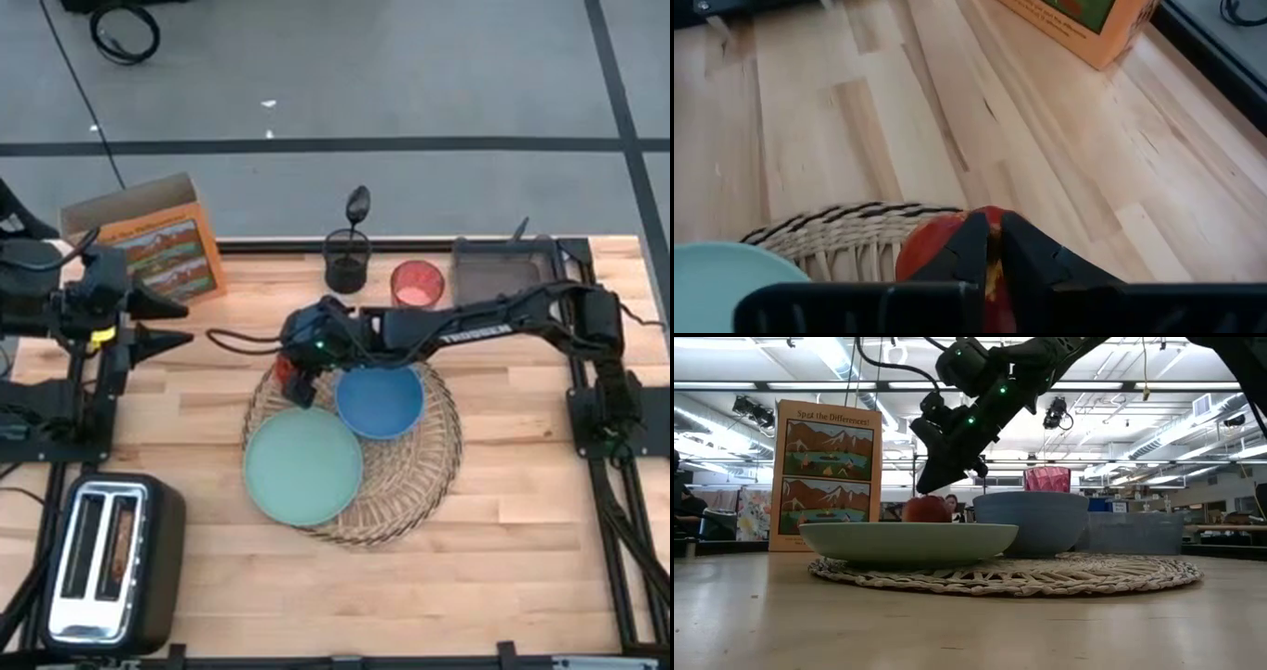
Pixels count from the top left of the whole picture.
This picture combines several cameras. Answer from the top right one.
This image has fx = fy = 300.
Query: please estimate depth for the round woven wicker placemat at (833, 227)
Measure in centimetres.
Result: Approximately 20.6 centimetres.
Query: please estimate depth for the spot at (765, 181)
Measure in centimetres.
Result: Approximately 22.6 centimetres.
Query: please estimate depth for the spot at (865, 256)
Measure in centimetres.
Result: Approximately 19.8 centimetres.
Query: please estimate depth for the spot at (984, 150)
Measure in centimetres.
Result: Approximately 23.9 centimetres.
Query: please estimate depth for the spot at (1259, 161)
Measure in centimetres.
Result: Approximately 23.8 centimetres.
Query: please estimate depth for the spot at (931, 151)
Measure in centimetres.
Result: Approximately 23.9 centimetres.
